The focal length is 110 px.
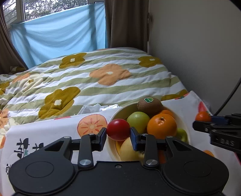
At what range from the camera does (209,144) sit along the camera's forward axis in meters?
0.227

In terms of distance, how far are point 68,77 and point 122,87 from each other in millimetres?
420

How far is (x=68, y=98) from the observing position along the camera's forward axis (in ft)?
2.017

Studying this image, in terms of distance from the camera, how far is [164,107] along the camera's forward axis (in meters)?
0.279

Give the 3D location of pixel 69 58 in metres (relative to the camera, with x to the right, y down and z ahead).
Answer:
(-0.494, -0.462, 0.983)

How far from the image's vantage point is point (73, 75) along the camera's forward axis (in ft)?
2.572

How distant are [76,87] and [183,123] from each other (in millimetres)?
630

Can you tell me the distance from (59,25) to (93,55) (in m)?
0.687

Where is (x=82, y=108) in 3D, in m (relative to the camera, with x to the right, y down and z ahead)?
(-0.145, 0.017, 0.439)

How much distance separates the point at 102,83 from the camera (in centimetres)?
70.4

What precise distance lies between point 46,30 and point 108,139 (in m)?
1.497

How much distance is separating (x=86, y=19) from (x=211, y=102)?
1542mm

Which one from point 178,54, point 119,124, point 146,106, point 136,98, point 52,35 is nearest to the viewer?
point 119,124

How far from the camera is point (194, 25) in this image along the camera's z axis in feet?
1.748

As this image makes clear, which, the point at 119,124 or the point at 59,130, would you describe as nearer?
the point at 119,124

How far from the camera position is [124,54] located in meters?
1.002

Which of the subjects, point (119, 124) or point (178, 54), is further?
point (178, 54)

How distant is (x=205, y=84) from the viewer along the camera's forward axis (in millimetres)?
638

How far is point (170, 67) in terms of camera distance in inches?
39.28

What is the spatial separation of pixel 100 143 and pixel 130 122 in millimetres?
143

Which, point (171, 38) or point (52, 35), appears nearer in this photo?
point (171, 38)

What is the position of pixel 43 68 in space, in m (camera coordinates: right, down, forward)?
(-0.760, -0.366, 0.903)

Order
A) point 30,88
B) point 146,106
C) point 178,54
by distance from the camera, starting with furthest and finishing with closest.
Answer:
point 178,54
point 30,88
point 146,106
